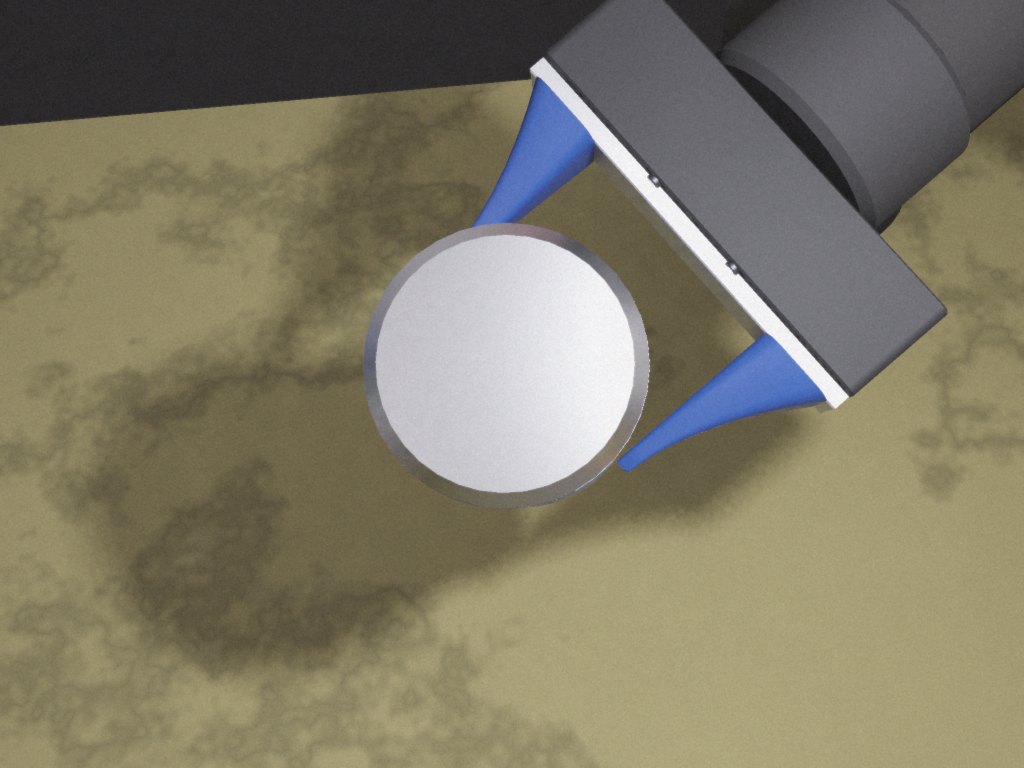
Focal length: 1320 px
**What distance separates point (x=567, y=337) from the camera? Round it.**
34cm

**Checking: how far is the can at (x=506, y=366) from my camera right now? Round it.**
34cm

**Which one is closer up, point (x=101, y=603) or point (x=657, y=67)?**
Point (x=657, y=67)

**Is point (x=900, y=325) more distant from the camera than 18cm? (yes/no)**
Yes

**When you look at this picture and think about how far things are from the camera, which would you say is nearer, point (x=703, y=33) or point (x=405, y=444)?**
Point (x=405, y=444)

**How far is point (x=490, y=572) from me, looking through this camera? Round it.**
60cm

